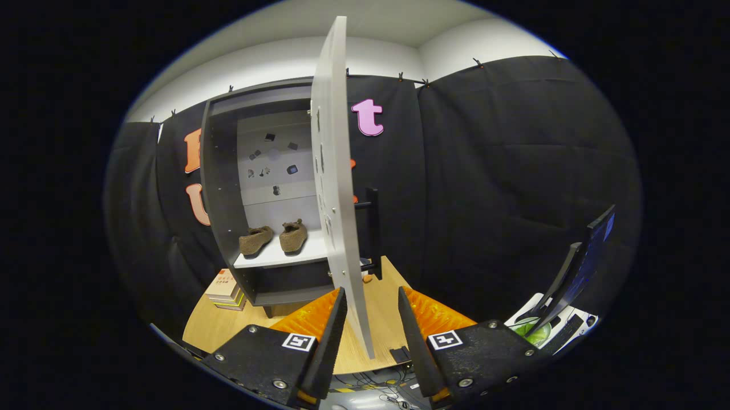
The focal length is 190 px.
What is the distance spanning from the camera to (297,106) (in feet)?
1.976

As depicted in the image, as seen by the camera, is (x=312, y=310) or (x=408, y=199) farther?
(x=408, y=199)

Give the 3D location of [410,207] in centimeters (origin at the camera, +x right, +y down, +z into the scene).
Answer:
(25.1, -3.5, 112.9)

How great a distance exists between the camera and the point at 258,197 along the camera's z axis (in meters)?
0.695

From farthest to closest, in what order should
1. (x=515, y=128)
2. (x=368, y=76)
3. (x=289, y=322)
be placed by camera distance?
(x=368, y=76) → (x=515, y=128) → (x=289, y=322)

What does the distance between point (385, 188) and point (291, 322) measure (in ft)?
3.302

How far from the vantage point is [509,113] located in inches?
22.00

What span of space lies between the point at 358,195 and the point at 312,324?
960 mm

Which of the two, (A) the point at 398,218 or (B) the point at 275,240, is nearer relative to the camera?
(B) the point at 275,240

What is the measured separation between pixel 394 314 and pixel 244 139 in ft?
3.392

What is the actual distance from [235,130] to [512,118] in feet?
4.053

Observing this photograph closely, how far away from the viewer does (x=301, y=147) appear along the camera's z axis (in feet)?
2.346

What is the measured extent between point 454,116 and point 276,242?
113.7 cm

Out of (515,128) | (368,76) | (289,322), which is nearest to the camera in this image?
(289,322)

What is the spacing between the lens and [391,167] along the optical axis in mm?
1038

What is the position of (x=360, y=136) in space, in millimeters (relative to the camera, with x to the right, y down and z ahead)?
(-54, -482, 953)

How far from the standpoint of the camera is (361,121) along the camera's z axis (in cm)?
93.0

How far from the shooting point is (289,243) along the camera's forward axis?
0.562 metres

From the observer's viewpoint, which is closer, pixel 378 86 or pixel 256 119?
pixel 256 119

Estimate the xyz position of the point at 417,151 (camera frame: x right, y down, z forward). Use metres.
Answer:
(0.287, -0.428, 1.057)

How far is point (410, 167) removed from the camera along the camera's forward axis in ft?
3.506

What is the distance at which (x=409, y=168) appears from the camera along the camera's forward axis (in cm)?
106.9

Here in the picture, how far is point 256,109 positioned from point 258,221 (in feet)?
1.782
